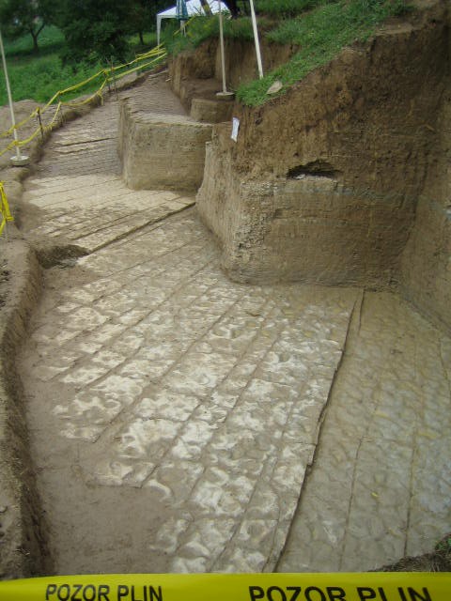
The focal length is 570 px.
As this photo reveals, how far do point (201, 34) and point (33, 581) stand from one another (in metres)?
10.3

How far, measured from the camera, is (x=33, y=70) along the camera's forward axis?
22422 mm

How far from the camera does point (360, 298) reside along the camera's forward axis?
19.3 feet

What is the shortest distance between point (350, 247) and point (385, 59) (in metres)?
1.80

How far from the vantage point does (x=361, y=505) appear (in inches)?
140

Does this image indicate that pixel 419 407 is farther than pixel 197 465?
Yes

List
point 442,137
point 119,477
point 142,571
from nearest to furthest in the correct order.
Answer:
point 142,571
point 119,477
point 442,137

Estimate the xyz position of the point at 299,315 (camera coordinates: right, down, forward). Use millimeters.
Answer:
(724, 143, 5598)

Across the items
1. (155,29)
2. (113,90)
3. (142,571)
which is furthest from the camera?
(155,29)

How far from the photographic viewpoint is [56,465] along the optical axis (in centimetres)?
365

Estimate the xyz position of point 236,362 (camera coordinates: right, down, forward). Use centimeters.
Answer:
(9, 52, 481)

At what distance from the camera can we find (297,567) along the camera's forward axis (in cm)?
315

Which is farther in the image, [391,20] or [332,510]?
[391,20]

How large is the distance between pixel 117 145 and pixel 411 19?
255 inches

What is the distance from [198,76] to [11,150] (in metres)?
3.64

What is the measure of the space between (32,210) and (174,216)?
182 centimetres

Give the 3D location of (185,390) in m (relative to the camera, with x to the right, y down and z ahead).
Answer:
(-0.31, 0.70, 4.42)

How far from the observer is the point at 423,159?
550 cm

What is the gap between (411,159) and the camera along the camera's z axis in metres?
5.52

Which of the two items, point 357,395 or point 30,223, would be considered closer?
point 357,395

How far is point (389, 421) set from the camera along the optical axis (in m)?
4.31

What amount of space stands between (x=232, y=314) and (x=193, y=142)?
3727mm

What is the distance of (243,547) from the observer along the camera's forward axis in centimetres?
321
